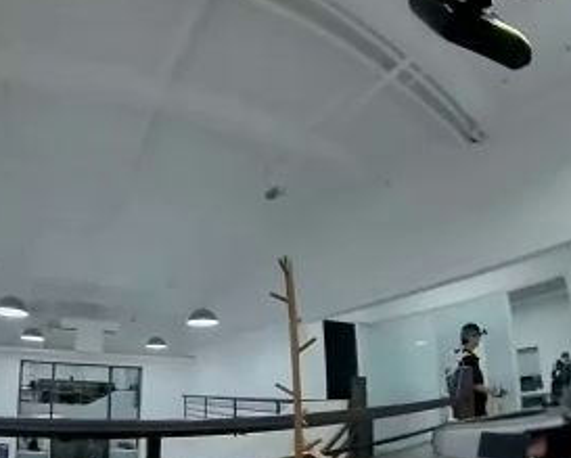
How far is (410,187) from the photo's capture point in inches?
166.26

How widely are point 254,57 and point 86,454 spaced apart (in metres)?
10.790

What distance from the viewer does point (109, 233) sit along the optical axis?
180.51 inches

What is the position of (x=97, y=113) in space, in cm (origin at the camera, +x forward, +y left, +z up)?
(286.7, 178.0, 126.8)

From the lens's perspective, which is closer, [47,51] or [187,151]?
[47,51]

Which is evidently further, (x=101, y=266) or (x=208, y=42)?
(x=101, y=266)

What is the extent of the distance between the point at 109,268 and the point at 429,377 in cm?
630.3

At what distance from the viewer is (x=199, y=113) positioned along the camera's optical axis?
3.112 meters

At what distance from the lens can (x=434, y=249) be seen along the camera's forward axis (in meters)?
3.875

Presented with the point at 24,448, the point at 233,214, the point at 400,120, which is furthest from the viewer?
the point at 24,448

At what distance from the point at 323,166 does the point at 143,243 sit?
10.164 ft

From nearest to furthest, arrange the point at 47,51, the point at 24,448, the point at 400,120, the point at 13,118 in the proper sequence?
the point at 47,51 < the point at 13,118 < the point at 400,120 < the point at 24,448

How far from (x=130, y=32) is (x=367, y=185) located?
3386mm

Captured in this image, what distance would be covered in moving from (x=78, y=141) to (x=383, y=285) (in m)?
4.083

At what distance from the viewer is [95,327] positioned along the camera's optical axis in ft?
20.806

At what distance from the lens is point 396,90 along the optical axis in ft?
10.566

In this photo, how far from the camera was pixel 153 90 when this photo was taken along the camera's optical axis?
9.190 feet

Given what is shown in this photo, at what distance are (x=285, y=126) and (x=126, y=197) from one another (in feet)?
7.446

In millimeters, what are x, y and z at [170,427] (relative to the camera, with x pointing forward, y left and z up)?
(1140, 475, -870)

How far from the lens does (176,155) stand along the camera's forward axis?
363.9 centimetres

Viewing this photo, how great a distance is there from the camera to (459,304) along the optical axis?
5468 mm

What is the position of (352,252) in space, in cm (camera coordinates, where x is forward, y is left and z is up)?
(468.6, -95.4, -30.7)

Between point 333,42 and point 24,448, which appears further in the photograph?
point 24,448
